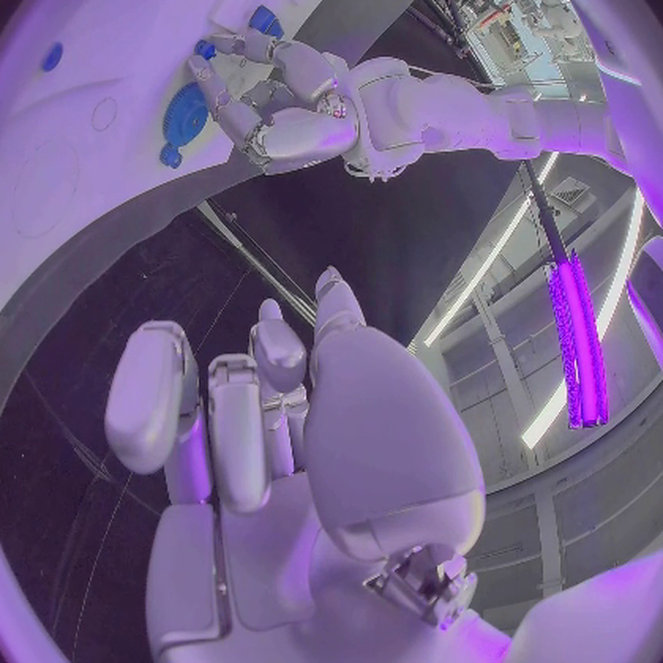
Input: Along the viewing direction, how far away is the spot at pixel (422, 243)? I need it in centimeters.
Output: Roughly 100.7 centimeters from the viewpoint.
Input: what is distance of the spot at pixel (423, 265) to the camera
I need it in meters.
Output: 1.057 meters, roughly.
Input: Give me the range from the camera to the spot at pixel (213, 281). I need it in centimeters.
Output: It's roughly 78.9 centimeters from the lens.
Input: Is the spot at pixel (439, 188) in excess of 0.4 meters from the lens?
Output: yes
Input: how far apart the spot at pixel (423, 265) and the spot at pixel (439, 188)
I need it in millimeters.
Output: Roughly 333 millimeters.
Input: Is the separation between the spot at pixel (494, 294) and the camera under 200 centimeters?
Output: no
